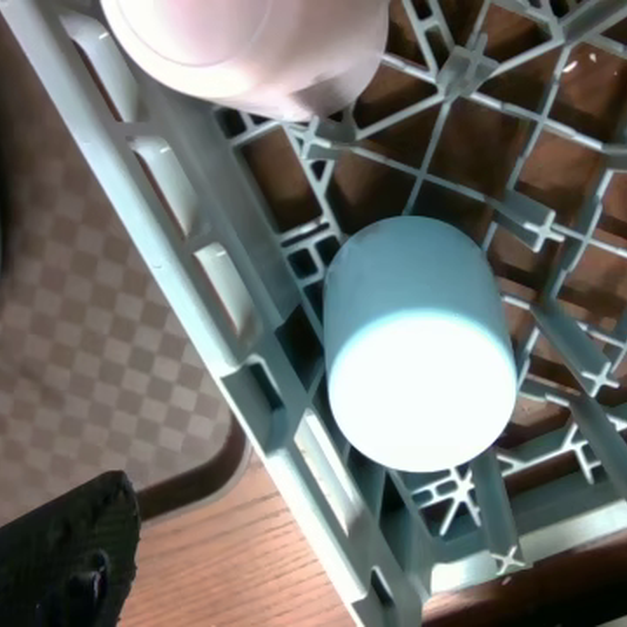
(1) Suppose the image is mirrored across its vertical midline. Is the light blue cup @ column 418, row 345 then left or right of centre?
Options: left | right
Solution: left
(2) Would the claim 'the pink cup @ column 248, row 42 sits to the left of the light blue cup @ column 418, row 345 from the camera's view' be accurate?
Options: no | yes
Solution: yes
